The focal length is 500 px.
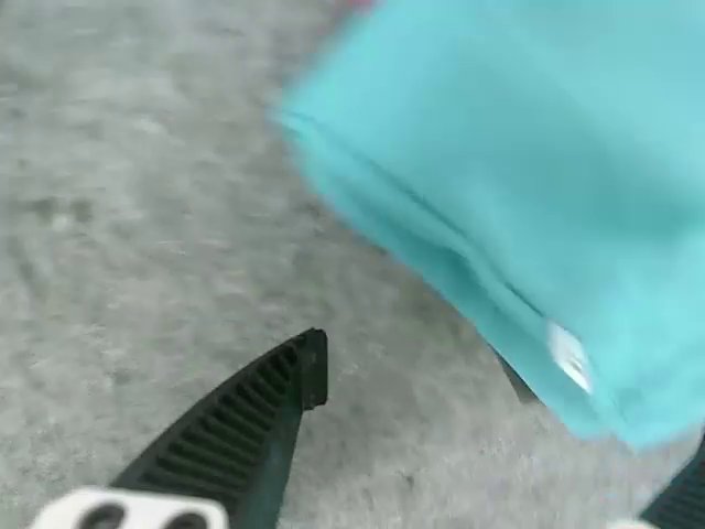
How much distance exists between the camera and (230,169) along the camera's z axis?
0.609 feet

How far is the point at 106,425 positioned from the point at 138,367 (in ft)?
0.10

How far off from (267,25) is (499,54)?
0.335 ft

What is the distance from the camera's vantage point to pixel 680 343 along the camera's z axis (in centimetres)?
14.2

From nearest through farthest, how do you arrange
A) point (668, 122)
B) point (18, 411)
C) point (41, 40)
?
point (668, 122)
point (41, 40)
point (18, 411)

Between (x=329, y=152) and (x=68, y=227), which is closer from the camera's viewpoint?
(x=329, y=152)

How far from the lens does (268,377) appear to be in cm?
11.0

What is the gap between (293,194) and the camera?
18.9 centimetres

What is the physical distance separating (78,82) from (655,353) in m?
0.21

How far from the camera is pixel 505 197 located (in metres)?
0.11

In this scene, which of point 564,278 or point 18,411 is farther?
point 18,411

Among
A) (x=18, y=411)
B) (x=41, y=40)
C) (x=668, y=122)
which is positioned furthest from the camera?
(x=18, y=411)

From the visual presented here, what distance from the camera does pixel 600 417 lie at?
14.6cm

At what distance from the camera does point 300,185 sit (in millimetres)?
189

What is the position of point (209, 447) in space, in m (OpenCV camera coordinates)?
(-0.027, 0.032, 0.088)

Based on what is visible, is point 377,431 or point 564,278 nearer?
point 564,278

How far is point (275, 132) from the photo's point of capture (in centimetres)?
18.3

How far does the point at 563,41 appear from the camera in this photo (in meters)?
0.11

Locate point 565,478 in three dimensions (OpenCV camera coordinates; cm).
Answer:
(9.5, 10.0, 23.4)

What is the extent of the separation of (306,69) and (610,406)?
147mm

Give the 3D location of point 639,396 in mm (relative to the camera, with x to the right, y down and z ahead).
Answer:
(81, 38, 145)

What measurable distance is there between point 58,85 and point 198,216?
0.211 ft

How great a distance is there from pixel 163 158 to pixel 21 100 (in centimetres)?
5.1
